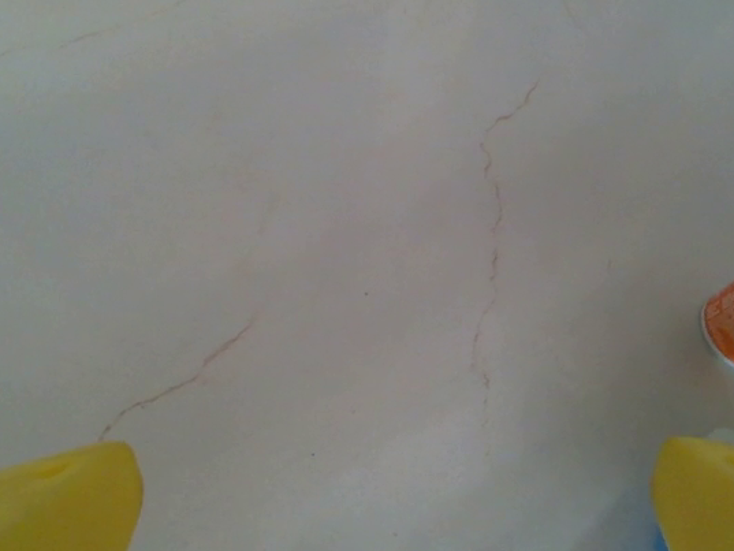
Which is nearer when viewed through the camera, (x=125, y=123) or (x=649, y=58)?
(x=125, y=123)

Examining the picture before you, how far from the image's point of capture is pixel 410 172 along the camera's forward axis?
0.288 m

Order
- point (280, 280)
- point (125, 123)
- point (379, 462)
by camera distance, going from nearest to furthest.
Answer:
1. point (379, 462)
2. point (280, 280)
3. point (125, 123)

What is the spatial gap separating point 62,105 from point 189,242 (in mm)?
113

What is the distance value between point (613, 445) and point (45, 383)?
23.9cm

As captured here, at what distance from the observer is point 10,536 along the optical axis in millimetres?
69

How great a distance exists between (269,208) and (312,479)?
130 millimetres

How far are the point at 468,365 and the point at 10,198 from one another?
230mm

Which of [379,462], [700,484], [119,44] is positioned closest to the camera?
[700,484]

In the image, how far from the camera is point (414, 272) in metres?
0.261

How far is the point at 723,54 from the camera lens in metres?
0.362

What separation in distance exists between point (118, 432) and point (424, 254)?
0.154m

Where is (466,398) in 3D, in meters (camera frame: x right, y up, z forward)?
(0.044, -0.054, 0.234)

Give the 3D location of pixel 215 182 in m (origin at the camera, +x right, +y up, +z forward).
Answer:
(-0.077, 0.047, 0.275)

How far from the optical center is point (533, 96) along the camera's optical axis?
324 millimetres

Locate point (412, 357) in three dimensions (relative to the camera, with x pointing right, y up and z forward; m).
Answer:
(0.020, -0.037, 0.240)

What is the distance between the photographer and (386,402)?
0.756 feet

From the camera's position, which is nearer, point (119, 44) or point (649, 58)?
point (119, 44)

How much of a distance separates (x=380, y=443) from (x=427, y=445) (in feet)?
0.064

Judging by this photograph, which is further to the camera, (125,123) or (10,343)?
(125,123)

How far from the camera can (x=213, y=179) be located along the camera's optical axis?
0.904 ft

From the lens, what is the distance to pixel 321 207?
27.3cm

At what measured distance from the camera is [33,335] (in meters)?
0.231
